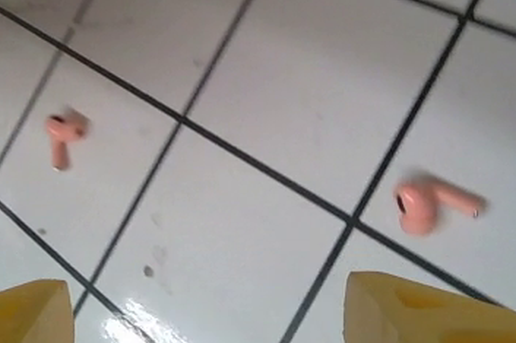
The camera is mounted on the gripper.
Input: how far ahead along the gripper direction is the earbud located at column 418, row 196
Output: 11.6 cm
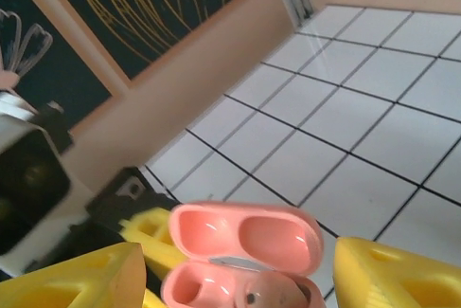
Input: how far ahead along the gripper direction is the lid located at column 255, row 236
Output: 2.8 cm
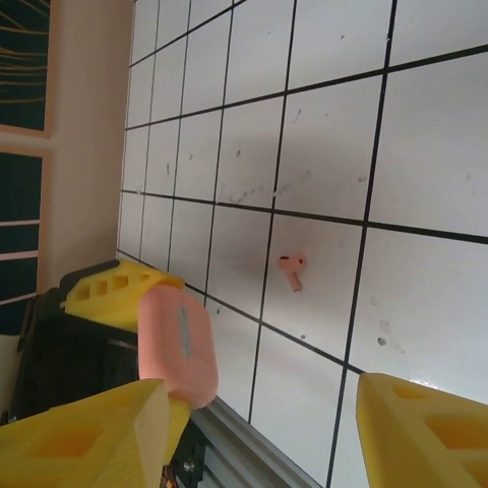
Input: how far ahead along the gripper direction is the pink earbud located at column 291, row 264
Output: 20.9 cm
